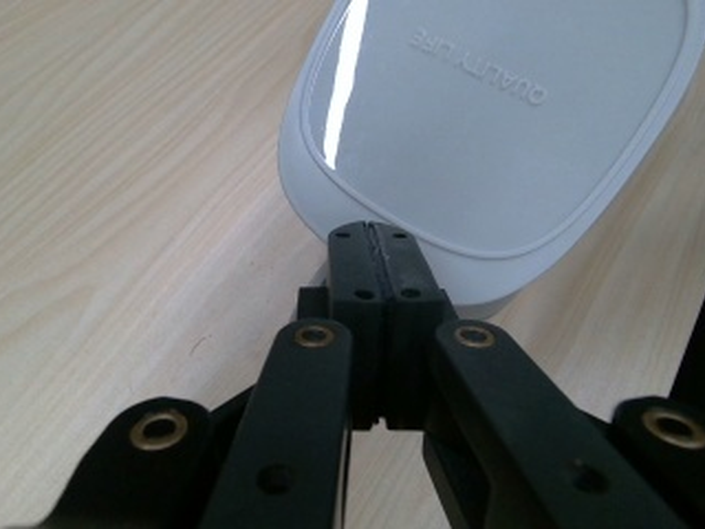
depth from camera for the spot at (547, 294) 0.233 metres
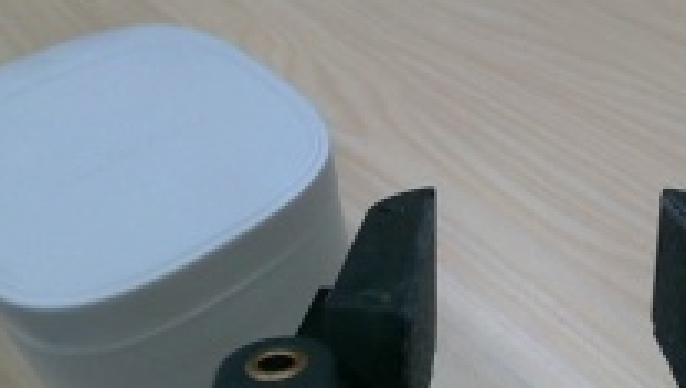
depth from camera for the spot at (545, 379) 0.234 metres
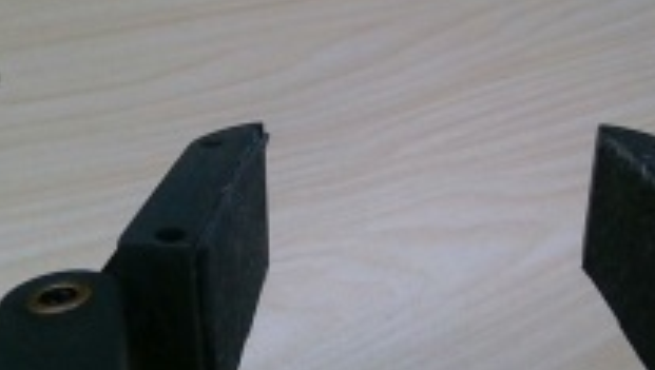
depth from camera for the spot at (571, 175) 0.288 metres
